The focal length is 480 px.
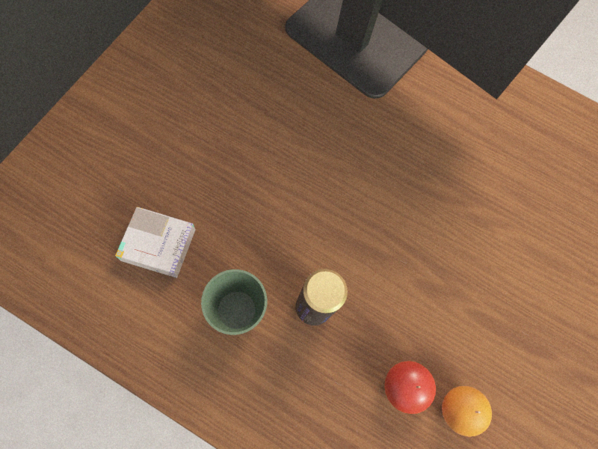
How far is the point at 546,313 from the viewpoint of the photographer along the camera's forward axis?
72.2 centimetres

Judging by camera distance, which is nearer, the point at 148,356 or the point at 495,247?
the point at 148,356

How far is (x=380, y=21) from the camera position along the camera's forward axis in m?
0.858

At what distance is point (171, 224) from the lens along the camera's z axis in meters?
0.686

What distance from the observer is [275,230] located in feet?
2.391

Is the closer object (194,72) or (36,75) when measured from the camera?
(36,75)

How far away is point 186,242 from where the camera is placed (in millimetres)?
685

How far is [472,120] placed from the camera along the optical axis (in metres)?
0.819

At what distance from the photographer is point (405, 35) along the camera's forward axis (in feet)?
2.797

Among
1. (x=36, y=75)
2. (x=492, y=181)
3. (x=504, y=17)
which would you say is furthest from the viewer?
(x=492, y=181)

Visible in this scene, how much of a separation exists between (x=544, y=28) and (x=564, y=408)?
51.5 centimetres

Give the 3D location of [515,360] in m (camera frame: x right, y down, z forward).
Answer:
(0.313, 0.196, 0.696)

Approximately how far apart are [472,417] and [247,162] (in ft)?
1.578

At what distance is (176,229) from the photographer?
2.247ft

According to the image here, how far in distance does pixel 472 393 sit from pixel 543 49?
1881mm

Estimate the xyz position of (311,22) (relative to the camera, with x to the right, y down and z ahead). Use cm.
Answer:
(2.2, -35.6, 84.5)

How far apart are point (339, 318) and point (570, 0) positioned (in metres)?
0.489
